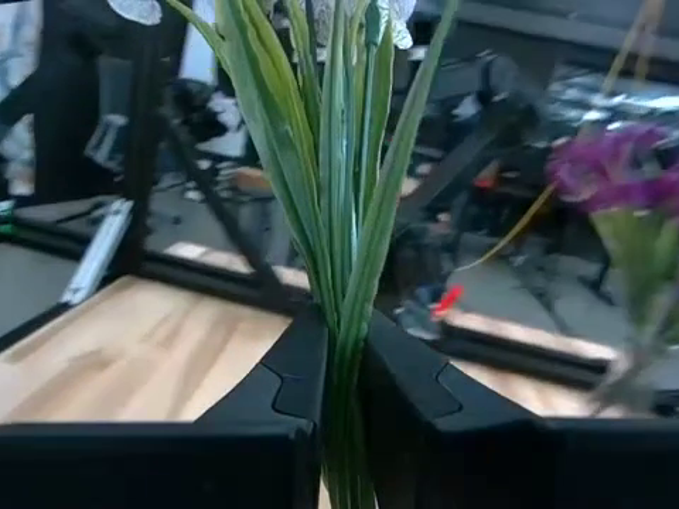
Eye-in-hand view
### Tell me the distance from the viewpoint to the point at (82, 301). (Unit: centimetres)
53.4 centimetres or so.

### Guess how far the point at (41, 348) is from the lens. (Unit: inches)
17.0 inches or so.

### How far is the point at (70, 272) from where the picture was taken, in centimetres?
Maybe 59.7 centimetres.

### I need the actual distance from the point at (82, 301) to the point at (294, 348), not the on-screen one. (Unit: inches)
I get 21.5 inches.

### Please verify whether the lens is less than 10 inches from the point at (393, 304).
no

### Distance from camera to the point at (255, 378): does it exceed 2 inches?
yes

